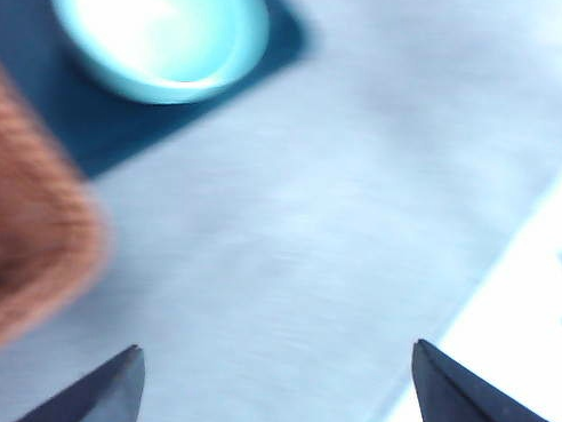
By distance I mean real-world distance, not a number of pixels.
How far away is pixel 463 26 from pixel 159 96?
1.248 feet

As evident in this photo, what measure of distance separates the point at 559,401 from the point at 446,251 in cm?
16.2

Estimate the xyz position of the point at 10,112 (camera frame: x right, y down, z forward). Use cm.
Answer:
(-13.3, -4.8, 25.9)

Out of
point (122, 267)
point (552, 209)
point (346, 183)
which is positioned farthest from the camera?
point (552, 209)

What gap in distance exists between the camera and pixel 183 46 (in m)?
0.389

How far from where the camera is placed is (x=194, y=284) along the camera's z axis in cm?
33.7

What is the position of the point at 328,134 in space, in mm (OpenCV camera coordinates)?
(39, -63, 432)

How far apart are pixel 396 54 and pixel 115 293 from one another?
348 mm

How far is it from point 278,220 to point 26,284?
183 mm

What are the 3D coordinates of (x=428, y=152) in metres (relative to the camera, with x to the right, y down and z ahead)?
(0.135, -0.053, 0.478)

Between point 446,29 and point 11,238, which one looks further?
point 446,29

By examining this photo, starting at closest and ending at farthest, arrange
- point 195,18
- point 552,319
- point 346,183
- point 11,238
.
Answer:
point 11,238 < point 195,18 < point 346,183 < point 552,319

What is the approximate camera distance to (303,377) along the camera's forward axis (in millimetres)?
346

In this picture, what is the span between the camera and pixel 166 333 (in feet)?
1.042

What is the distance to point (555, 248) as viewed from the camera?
20.02 inches

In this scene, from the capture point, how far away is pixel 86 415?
0.090 metres

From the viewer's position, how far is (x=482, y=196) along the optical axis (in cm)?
48.9

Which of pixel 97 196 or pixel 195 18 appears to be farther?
pixel 195 18

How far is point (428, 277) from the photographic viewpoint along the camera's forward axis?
426 millimetres

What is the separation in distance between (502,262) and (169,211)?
30.4cm

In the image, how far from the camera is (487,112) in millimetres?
535

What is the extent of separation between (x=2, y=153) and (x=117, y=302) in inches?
4.12
